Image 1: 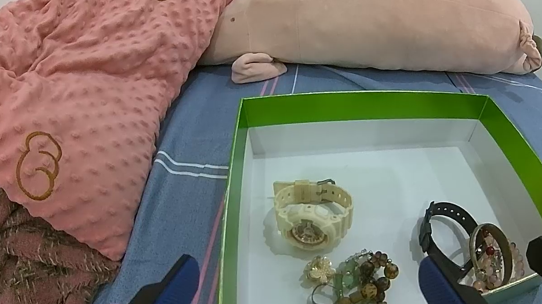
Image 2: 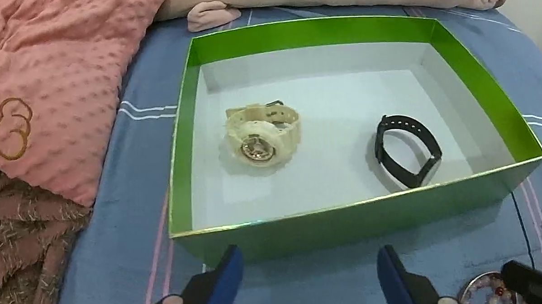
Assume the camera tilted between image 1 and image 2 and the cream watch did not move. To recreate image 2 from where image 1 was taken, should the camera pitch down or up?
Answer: down
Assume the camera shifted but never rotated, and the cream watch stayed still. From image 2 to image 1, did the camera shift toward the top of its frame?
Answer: yes
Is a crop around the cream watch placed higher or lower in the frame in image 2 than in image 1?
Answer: higher
